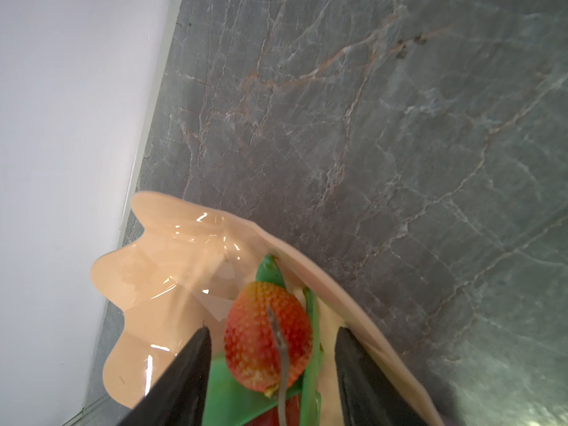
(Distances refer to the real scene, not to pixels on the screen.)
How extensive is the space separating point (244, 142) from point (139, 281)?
123 mm

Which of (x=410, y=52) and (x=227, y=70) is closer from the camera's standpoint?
(x=410, y=52)

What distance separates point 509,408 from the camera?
4.29 inches

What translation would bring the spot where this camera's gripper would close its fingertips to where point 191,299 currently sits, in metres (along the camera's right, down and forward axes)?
(-0.065, 0.014, 0.086)

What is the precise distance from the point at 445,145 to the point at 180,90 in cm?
18.3

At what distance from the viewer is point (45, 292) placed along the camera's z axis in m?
0.318

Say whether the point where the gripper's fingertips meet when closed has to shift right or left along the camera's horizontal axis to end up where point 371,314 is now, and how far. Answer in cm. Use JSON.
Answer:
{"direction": "right", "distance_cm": 5.3}

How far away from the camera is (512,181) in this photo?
0.095 meters

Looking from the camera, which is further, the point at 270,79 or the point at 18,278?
the point at 18,278

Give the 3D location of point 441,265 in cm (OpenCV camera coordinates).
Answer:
(7.0, 2.2, 11.2)

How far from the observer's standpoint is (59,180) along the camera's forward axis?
23.5 centimetres

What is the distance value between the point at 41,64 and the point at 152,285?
0.592ft

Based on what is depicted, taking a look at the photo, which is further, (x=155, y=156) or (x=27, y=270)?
(x=27, y=270)

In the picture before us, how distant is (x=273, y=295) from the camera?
97 mm

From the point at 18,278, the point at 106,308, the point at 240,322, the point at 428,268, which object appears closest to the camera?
the point at 240,322

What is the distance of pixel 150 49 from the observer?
216 millimetres

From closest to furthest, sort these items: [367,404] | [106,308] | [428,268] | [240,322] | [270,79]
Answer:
[367,404] < [240,322] < [428,268] < [270,79] < [106,308]

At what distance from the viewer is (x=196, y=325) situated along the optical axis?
0.187 m

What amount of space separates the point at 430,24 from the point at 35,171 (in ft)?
1.054

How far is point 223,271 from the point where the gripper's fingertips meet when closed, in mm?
70

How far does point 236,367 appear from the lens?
3.46 inches

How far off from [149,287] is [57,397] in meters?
0.652

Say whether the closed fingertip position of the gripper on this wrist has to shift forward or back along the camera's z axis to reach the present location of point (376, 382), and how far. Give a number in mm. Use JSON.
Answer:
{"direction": "back", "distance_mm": 27}

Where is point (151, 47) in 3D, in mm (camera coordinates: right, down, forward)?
(-126, -147, 215)

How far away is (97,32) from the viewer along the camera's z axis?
182 millimetres

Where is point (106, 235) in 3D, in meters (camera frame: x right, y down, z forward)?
(-0.253, 0.029, 0.329)

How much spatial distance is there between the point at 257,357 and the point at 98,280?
0.149 meters
